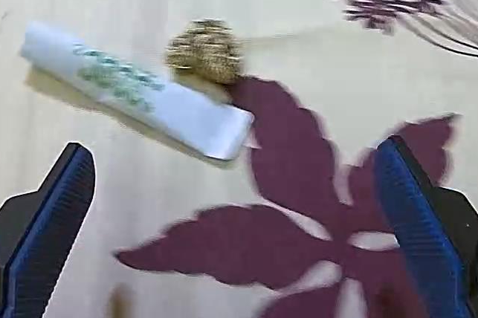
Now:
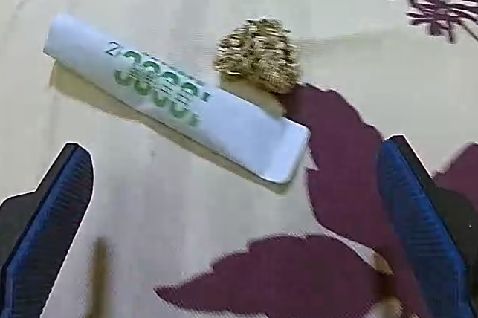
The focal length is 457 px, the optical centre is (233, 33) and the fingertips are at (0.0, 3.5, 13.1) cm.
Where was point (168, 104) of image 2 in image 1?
[125, 95]
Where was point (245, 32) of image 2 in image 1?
[193, 31]
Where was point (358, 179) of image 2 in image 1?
[299, 157]
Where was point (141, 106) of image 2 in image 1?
[102, 98]
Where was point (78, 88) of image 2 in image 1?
[50, 86]
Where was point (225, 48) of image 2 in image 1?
[175, 46]
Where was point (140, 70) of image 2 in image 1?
[101, 66]
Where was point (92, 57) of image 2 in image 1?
[61, 57]
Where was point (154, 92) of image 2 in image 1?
[113, 85]
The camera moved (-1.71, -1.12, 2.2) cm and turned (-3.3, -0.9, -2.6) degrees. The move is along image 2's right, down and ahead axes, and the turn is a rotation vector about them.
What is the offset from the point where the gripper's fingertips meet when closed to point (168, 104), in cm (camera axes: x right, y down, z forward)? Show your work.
In image 1: (125, 95)
Lens distortion: small
Corrected for the turn = (125, 95) rotated by (3.3, 0.9, 2.6) degrees = (131, 63)
Shift in y = 63 - 104 = -41 px
Pixels from centre = 63 - 33 = 30 px
Depth = (focal length * move down - pixels from centre * move ahead) / shift = (457 * (-1.12) - 30 * 2.2) / (-41) = (-511.84 - 66) / (-41) = -577.84 / (-41) = 14.1 cm
Right of the camera = (x - centre x) * depth / focal length = (168 - 233) * 14.1 / 457 = -2.0 cm
Down from the camera = (y - centre y) * depth / focal length = (104 - 33) * 14.1 / 457 = 2.2 cm
Offset = (right, down, depth) - fingertips = (-2.0, 2.2, 14.1) - (0.0, 3.5, 13.1) = (-2.0, -1.3, 1.0) cm
Between the fingers? maybe
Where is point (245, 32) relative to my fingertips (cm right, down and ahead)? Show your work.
In image 1: (193, 31)
Lens distortion: small
Corrected for the turn = (193, 31) rotated by (3.3, 0.9, 2.6) degrees = (201, 3)
Shift in x = 201 - 245 = -44 px
Pixels from centre = 201 - 233 = -32 px
Depth = (focal length * move right - pixels from centre * move ahead) / shift = (457 * (-1.71) - (-32) * 2.2) / (-44) = (-781.47 - (-70.4)) / (-44) = -711.07 / (-44) = 16.2 cm
Right of the camera = (x - centre x) * depth / focal length = (245 - 233) * 16.2 / 457 = 0.4 cm
Down from the camera = (y - centre y) * depth / focal length = (32 - 33) * 16.2 / 457 = 0.0 cm
Offset = (right, down, depth) - fingertips = (0.4, 0.0, 16.2) - (0.0, 3.5, 13.1) = (0.4, -3.5, 3.1) cm
Between the fingers? no
